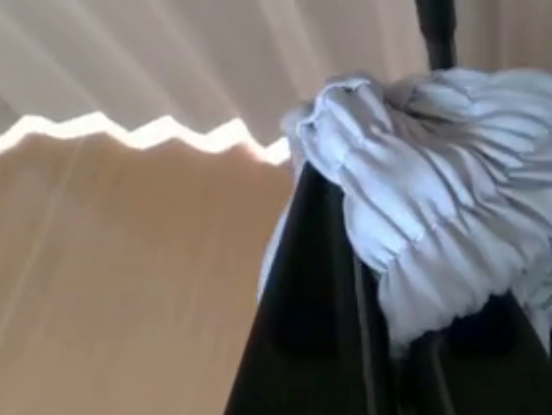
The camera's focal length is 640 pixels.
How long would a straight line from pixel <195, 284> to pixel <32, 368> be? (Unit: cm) 41 cm.
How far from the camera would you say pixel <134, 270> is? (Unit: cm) 135 cm.
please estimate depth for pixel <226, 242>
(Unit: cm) 130 cm.
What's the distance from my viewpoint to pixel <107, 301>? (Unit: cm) 134 cm.
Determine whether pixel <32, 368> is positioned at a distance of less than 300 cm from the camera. Yes.
